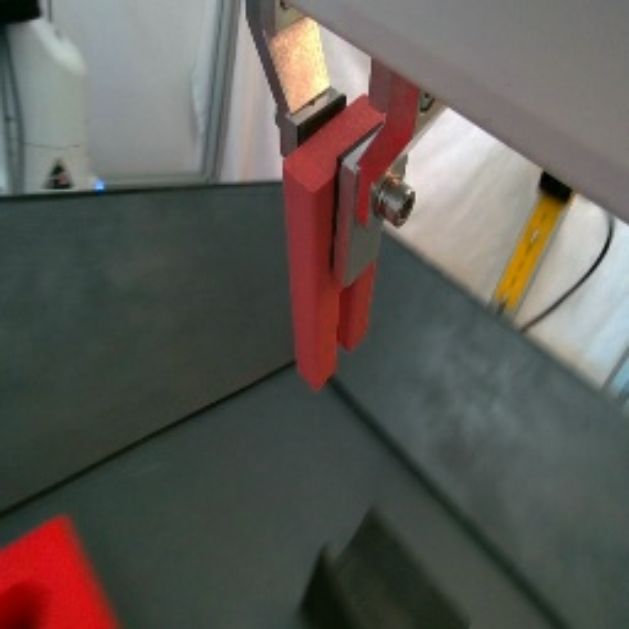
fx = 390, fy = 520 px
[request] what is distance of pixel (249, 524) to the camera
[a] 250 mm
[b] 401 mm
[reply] [b] 401 mm
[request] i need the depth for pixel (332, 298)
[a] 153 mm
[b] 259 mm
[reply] [a] 153 mm
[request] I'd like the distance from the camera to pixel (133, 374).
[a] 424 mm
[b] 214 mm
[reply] [a] 424 mm
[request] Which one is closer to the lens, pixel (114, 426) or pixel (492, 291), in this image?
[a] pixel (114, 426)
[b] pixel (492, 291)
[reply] [a] pixel (114, 426)
